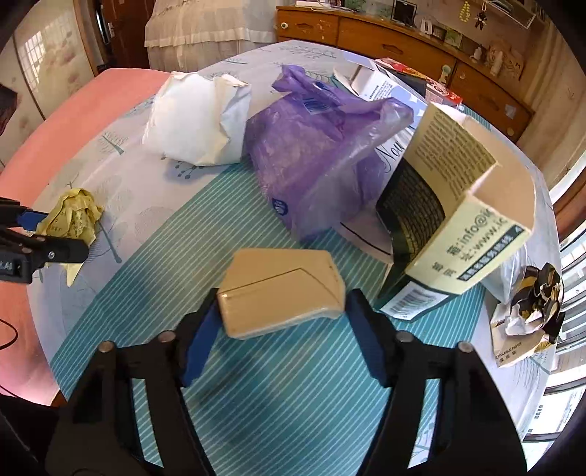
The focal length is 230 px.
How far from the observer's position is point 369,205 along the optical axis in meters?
0.156

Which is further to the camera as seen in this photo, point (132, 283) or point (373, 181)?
point (373, 181)

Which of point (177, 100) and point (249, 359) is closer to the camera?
point (249, 359)

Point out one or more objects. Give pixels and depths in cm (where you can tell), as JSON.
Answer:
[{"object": "wooden sideboard", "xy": [385, 40]}, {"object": "open carton", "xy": [451, 205]}, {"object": "white paper bag", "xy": [198, 121], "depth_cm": 14.4}, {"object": "beige plastic box", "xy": [282, 293], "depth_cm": 10.1}, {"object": "purple plastic bag", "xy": [322, 154], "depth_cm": 11.6}, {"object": "yellow paper", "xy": [73, 216]}]

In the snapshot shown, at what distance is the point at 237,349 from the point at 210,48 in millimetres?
1541

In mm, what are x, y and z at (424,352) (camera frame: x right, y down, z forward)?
(49, 44, 61)

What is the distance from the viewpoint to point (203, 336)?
8.1 cm

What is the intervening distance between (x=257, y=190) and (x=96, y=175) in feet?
0.635

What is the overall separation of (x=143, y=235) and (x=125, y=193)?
5.7 centimetres

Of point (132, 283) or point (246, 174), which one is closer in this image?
point (132, 283)

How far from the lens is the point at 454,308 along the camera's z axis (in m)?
0.116

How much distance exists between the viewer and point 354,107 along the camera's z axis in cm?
10.7

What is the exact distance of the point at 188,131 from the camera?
144mm

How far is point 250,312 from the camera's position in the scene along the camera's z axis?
0.098 meters

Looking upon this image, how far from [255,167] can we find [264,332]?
4.41 inches

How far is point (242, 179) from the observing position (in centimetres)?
16.7

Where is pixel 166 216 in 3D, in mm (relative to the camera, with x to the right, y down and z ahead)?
(-88, -9, 150)

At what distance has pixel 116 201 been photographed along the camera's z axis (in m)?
0.160
